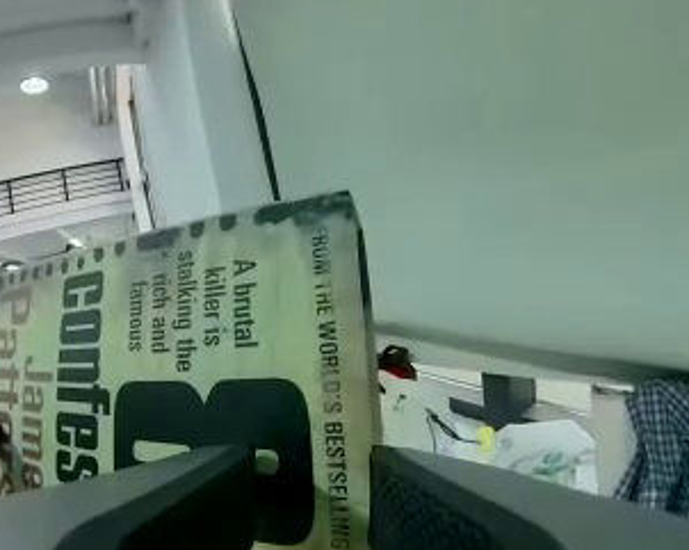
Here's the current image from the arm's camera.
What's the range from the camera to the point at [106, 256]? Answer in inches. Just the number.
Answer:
5
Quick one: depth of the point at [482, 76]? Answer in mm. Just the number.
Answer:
593
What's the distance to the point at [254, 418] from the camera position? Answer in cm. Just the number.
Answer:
11
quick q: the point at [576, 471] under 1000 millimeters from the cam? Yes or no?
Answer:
yes
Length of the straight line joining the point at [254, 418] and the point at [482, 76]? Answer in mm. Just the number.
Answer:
713
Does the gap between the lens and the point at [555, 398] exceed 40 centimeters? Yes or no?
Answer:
yes
